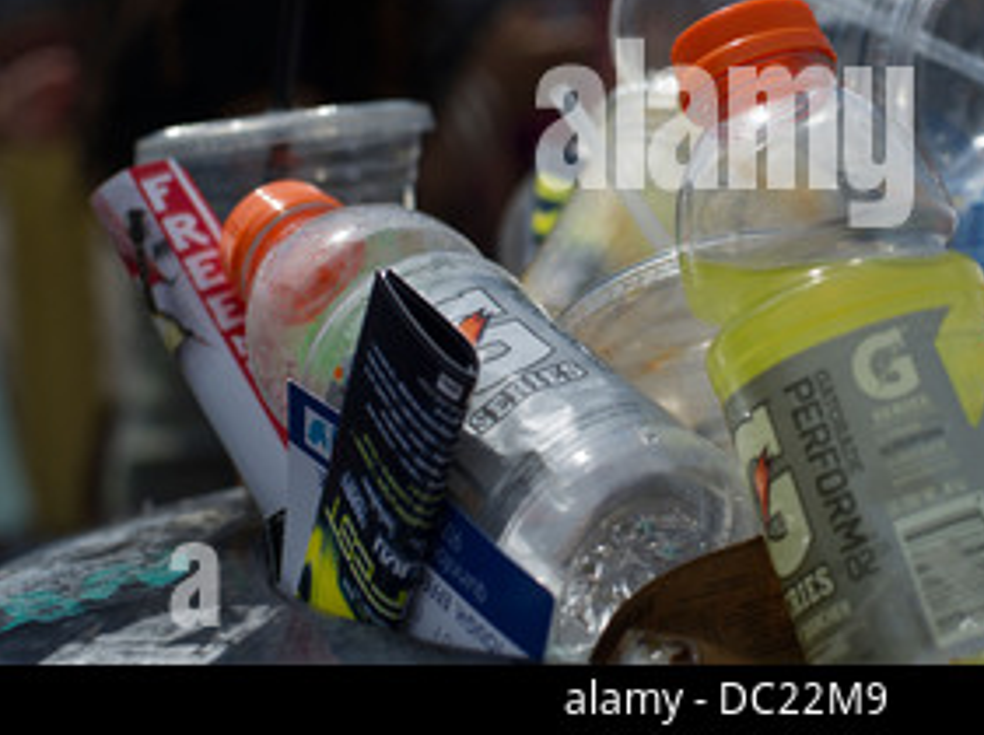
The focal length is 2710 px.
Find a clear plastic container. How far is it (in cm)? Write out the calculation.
Location: (523, 411)
Endpoints: (243, 208), (691, 558)
Size in the image = √((691 − 243)² + (558 − 208)²) = 569 px
Actual size ≈ 15.1 cm
Distance = focal length × actual size / size in the image = 2710 × 15.1 / 569 = 71.9 cm
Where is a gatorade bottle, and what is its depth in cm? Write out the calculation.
Location: (863, 369)
Endpoints: (723, 12), (982, 656)
Size in the image = √((982 − 723)² + (656 − 12)²) = 694 px
Actual size ≈ 17.6 cm
Distance = focal length × actual size / size in the image = 2710 × 17.6 / 694 = 68.7 cm
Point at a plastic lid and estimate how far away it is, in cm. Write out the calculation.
Location: (292, 131)
Endpoints: (134, 148), (432, 113)
Size in the image = √((432 − 134)² + (148 − 113)²) = 300 px
Actual size ≈ 10.1 cm
Distance = focal length × actual size / size in the image = 2710 × 10.1 / 300 = 91.2 cm
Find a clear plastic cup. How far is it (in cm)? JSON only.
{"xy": [863, 19], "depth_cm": 96.4}
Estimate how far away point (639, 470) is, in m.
0.71
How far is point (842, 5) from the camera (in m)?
0.97
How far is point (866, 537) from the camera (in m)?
0.68
